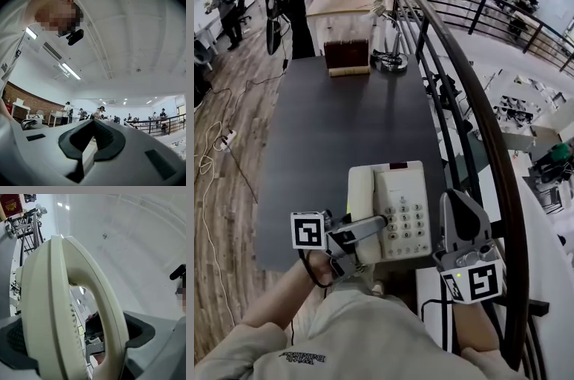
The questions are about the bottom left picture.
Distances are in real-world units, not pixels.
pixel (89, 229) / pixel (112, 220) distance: 1.0 meters
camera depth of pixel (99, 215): 2.2 meters
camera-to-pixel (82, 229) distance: 2.5 meters
